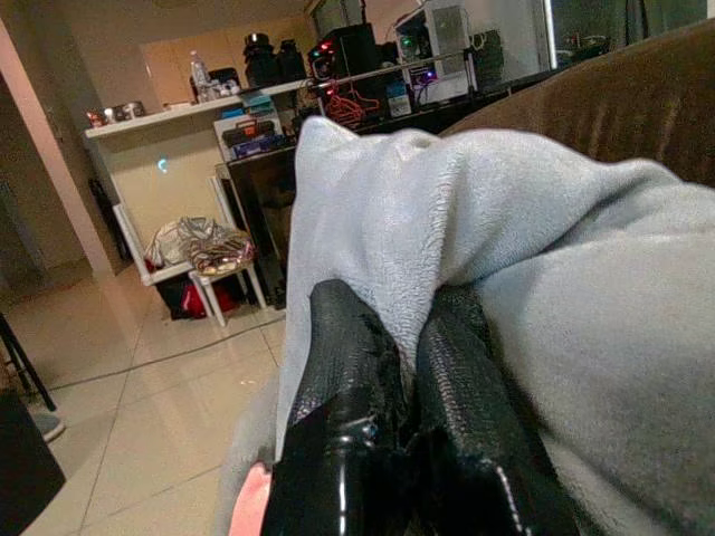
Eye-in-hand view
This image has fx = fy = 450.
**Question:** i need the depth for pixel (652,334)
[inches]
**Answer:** 2.4 in

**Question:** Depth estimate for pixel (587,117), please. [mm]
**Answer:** 712 mm

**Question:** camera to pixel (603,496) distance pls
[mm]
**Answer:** 64 mm

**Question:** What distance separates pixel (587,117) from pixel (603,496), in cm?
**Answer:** 77.1 cm

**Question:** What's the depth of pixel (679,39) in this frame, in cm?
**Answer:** 63.1 cm

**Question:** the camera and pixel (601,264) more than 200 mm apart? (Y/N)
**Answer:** N

